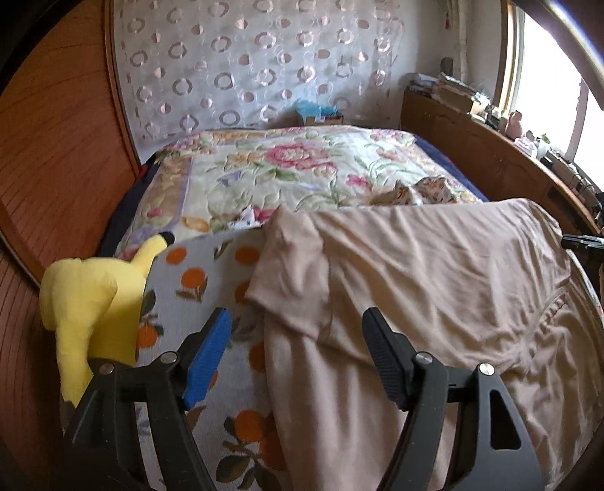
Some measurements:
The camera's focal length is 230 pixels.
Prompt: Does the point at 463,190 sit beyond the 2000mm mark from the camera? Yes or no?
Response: No.

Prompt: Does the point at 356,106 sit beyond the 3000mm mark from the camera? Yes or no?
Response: No.

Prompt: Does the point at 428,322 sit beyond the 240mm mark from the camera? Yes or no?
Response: No.

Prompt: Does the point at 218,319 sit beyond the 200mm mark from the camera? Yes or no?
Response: No.

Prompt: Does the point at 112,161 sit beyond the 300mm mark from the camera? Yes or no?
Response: Yes.

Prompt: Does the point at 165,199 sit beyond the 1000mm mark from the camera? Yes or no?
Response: No.

